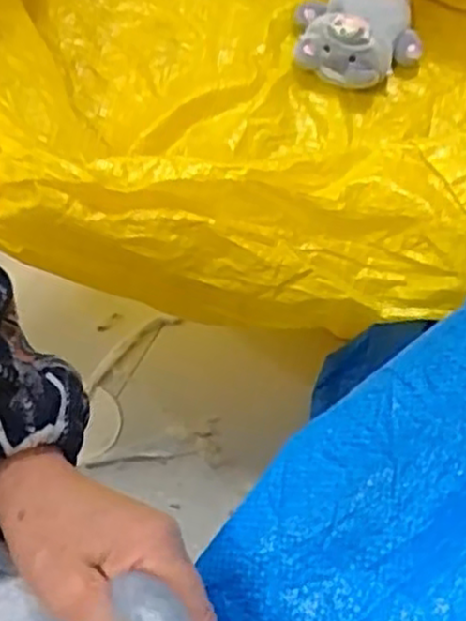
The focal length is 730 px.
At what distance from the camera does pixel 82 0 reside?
1040 millimetres

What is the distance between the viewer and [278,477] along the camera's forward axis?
355mm

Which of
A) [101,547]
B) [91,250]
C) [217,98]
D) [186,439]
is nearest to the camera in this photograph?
[101,547]

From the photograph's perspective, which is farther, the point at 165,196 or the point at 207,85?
the point at 207,85

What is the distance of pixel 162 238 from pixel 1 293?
0.980 feet

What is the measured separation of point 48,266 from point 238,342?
282 mm

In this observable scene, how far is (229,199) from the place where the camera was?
2.206ft

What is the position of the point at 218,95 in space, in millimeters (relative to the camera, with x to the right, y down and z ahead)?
(-19, -286, 981)

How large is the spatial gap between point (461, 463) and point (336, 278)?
0.38 metres

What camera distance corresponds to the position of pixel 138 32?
3.430 ft

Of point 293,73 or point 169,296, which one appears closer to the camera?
point 169,296

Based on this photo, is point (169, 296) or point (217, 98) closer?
point (169, 296)

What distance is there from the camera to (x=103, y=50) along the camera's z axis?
103.2cm

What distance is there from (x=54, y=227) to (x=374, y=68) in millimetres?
557

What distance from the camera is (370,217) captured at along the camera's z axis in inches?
27.02

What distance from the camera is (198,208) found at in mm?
674

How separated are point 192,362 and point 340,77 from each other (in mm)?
456

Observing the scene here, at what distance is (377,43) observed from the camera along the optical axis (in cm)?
100.0

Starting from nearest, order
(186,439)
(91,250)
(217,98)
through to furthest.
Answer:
1. (91,250)
2. (186,439)
3. (217,98)

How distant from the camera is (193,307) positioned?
2.295 feet

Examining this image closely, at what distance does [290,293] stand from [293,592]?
1.201ft

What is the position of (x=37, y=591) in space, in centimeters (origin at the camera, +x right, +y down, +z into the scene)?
(-8.5, 12.2, 31.1)

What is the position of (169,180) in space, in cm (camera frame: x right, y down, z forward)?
(-5.9, -11.9, 67.4)
